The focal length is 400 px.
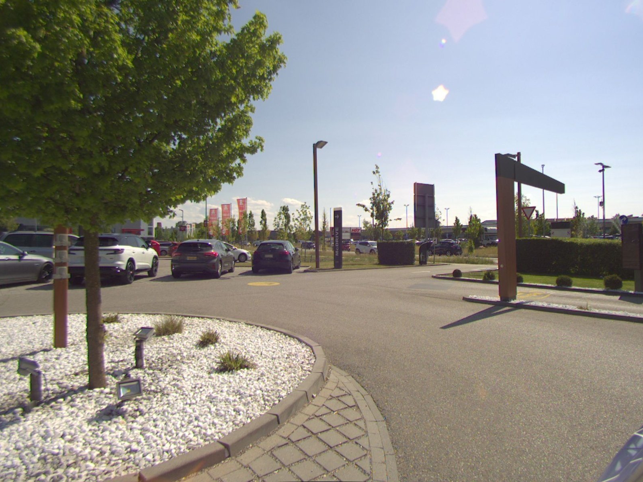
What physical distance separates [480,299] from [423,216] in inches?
936

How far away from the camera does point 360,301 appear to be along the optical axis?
9.26m

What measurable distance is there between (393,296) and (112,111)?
8242 millimetres

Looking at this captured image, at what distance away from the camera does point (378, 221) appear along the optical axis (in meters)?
26.1

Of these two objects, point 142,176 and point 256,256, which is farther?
point 256,256

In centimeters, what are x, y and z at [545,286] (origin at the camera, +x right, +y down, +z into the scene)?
(706, 137, 1245)

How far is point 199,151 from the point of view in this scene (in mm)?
3444

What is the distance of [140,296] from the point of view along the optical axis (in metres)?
10.1

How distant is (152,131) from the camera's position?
11.3ft

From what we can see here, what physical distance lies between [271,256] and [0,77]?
15077 mm

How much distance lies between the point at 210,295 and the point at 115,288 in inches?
140

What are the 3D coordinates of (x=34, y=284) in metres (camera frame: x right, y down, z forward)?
(-9.03, 1.34, 12.71)

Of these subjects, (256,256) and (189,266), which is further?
(256,256)

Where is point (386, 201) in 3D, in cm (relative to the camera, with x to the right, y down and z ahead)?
(424, -250, 2601)

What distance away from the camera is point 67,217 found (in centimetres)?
321

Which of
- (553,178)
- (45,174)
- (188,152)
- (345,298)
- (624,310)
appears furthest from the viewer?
(553,178)

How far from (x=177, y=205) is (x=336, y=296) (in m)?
6.39

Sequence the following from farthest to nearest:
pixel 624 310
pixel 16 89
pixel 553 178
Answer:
pixel 553 178 → pixel 624 310 → pixel 16 89

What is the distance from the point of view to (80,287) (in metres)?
12.1

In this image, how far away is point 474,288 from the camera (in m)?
12.0

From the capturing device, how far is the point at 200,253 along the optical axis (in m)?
14.8

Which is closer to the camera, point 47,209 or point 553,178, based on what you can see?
point 47,209

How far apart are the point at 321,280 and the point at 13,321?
350 inches
